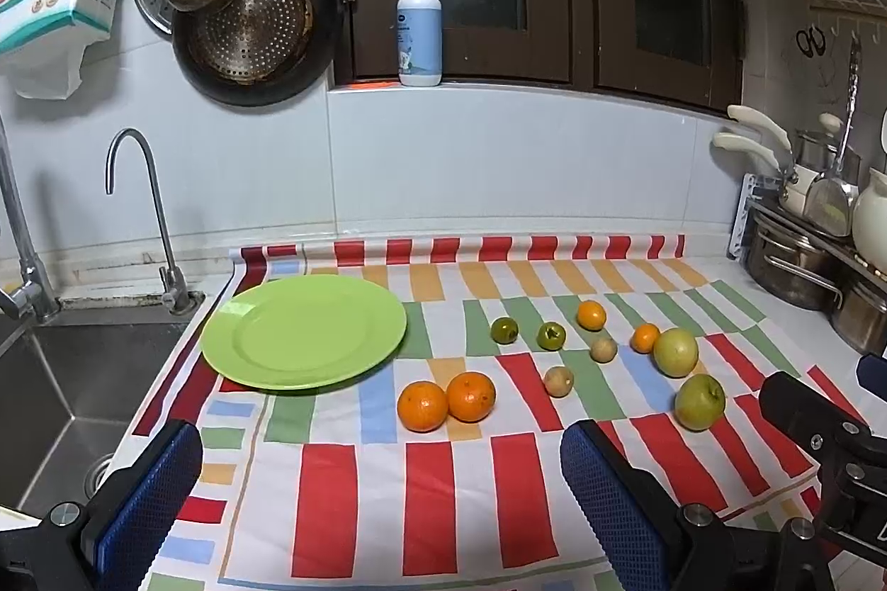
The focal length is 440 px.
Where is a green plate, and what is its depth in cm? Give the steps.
Position in the image: (309, 330)
Edge pixels: (201, 341), (406, 323)
Apparent size = sqrt((406 - 201)^2 + (341 - 323)^2) = 206 px
Actual size: about 21.9 cm
Depth = focal length * actual size / apparent size = 440 * 21.9 / 206 = 46.8 cm
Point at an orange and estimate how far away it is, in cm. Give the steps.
Position in the image: (423, 407)
Edge pixels: (397, 406), (448, 406)
Apparent size = 448 - 397 = 51 px
Actual size: about 4.0 cm
Depth = focal length * actual size / apparent size = 440 * 4.0 / 51 = 34.5 cm
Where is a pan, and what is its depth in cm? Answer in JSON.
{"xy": [253, 52], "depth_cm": 45.6}
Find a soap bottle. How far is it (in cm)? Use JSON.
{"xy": [419, 10], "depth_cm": 47.7}
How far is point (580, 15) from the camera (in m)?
0.522
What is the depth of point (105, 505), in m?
0.066
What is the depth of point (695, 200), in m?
0.600
